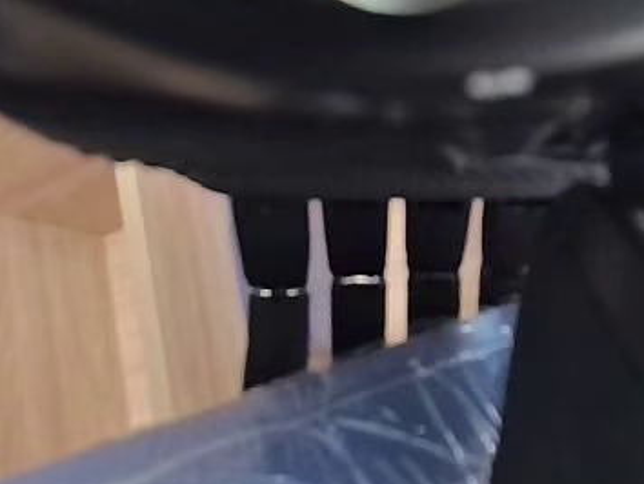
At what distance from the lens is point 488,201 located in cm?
9.6

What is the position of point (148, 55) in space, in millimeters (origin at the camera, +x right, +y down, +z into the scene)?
(-15, -17, 53)

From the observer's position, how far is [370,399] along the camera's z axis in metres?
0.09

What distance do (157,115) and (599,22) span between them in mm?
43

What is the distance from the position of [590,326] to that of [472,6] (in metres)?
0.03

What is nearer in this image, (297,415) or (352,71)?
(352,71)

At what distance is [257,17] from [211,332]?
0.40 m

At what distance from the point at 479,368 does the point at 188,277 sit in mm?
371

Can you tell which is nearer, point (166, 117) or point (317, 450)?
point (166, 117)

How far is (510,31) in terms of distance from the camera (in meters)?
0.05

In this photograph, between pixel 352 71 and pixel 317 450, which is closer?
pixel 352 71

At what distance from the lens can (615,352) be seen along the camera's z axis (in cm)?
4.8

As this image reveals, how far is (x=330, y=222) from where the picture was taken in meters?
0.11

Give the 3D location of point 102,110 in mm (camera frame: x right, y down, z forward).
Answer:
(-22, -13, 60)

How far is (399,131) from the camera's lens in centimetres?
5.7

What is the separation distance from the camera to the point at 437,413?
8.8 centimetres

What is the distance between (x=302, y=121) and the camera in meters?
0.06

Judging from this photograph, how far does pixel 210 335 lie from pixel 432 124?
400 mm

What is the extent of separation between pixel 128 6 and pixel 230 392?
401 mm

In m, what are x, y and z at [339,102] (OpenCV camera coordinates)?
(0.002, -0.013, 0.054)

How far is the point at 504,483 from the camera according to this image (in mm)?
67
